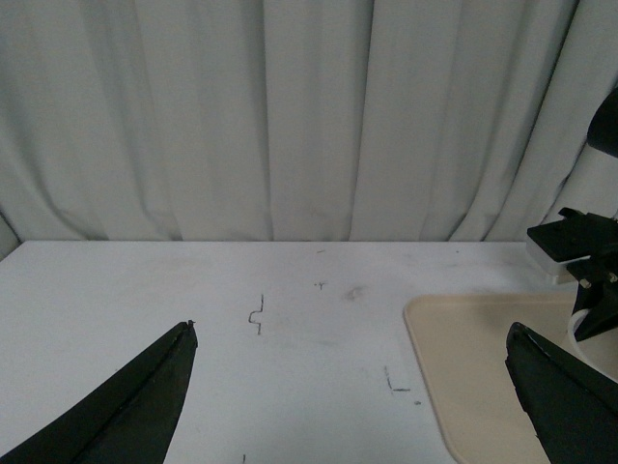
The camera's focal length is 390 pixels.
1. Find the distance between the point at column 160, row 392 and the point at column 314, row 449. Measure in inches. Tell me briefly.
Roughly 11.3 inches.
2. Compare the depth of the point at column 564, row 269 and the point at column 407, row 76. Which is farther? Answer in a sentence.
The point at column 407, row 76 is further.
3. Estimate the camera's range to the point at column 294, row 391. Measure in inches. Answer in a sentence.
I'd say 14.8 inches.
4. Which of the two, the point at column 356, row 156 or the point at column 367, row 57, is further from the camera? Answer in a sentence.
That would be the point at column 356, row 156.
5. the point at column 160, row 392 further from lens than the point at column 314, row 449
(yes/no)
no
6. How far is it from the point at column 356, row 156 over to the point at column 564, row 269? Measure in inches. Tell me briefly.
10.8 inches or so.
7. Measure how far the point at column 367, row 57 and the point at column 407, row 76 are from each other. Measure in inches. Tell me briefly.
approx 2.0 inches
